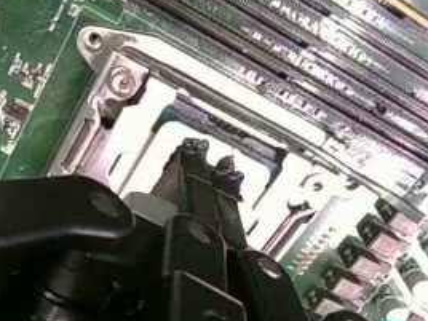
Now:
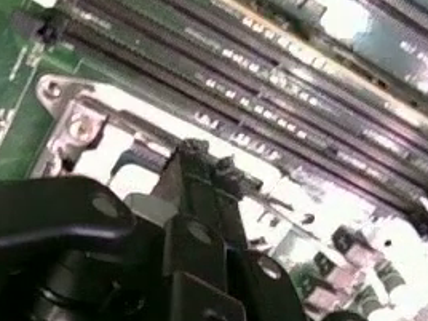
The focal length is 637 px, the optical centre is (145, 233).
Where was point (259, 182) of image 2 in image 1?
[303, 145]
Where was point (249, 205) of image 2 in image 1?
[293, 166]
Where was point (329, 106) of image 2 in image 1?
[379, 61]
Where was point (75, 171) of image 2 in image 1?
[115, 128]
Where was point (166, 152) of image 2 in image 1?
[210, 108]
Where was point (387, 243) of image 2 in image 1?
out of view
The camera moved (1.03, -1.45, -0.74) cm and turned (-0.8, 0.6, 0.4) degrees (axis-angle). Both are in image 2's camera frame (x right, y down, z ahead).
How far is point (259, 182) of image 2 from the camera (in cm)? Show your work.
Match in image 1: (303, 145)
Lens distortion: small
Corrected for the turn = (303, 145) rotated by (0.8, -0.6, -0.4) degrees = (296, 135)
Parallax in y = 135 - 182 = -47 px
Pixels from centre = 135 - 233 = -98 px
Depth = (focal length * move down - pixels from centre * move ahead) / parallax = (637 * (-1.45) - (-98) * (-0.74)) / (-47) = (-923.65 - 72.52) / (-47) = -996.17 / (-47) = 21.2 cm
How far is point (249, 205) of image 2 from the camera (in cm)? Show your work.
Match in image 1: (293, 166)
Lens distortion: small
Corrected for the turn = (293, 166) rotated by (0.8, -0.6, -0.4) degrees = (286, 156)
Parallax in y = 156 - 205 = -49 px
Pixels from centre = 156 - 233 = -77 px
Depth = (focal length * move down - pixels from centre * move ahead) / parallax = (637 * (-1.45) - (-77) * (-0.74)) / (-49) = (-923.65 - 56.98) / (-49) = -980.63 / (-49) = 20.0 cm
